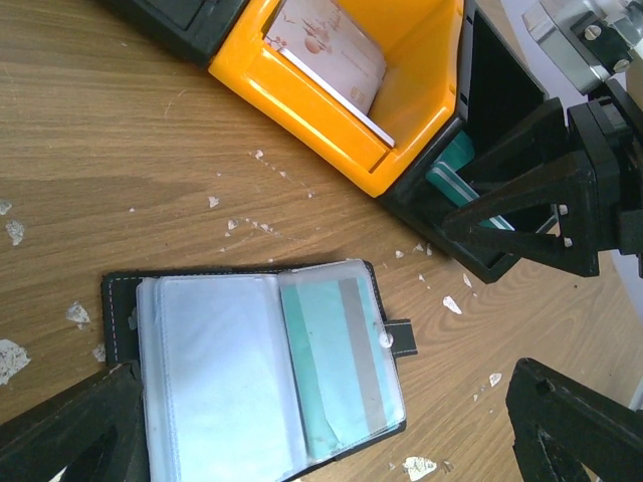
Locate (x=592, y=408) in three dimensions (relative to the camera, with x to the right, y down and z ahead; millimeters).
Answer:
(47, 28, 67)

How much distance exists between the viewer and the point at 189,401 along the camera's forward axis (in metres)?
0.16

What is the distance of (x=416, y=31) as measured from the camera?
11.83 inches

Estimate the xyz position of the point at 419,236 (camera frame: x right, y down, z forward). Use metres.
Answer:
(0.076, -0.007, 0.303)

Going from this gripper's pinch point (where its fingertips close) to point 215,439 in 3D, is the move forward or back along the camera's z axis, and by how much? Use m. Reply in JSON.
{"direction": "forward", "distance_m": 0.065}

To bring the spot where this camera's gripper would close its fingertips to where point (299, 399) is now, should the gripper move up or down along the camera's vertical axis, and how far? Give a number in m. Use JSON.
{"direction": "down", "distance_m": 0.042}

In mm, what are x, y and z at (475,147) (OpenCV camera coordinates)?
(146, -92, 369)

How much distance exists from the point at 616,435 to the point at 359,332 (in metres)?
0.16

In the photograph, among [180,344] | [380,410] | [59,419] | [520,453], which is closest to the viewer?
[59,419]

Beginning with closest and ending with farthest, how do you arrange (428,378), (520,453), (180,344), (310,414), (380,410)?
(520,453), (180,344), (310,414), (380,410), (428,378)

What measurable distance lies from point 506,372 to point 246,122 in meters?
0.28

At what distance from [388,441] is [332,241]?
123mm

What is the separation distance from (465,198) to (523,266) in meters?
0.19

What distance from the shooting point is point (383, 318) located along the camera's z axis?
0.24 meters

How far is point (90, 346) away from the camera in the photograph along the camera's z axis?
154 mm

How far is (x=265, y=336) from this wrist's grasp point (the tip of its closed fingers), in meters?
0.10

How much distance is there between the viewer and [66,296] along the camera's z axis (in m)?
0.15

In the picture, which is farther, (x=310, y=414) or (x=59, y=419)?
(x=310, y=414)

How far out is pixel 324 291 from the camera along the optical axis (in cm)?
21.5

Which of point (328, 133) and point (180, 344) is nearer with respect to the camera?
point (180, 344)

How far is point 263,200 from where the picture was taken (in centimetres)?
22.4

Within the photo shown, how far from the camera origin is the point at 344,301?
0.722 ft

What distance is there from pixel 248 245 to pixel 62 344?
0.09 metres

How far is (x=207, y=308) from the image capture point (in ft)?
0.57

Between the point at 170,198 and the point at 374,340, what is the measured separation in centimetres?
13.3

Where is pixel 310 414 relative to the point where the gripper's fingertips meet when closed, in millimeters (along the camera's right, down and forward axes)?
(-5, 48, 97)

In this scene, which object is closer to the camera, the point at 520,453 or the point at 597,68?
the point at 520,453
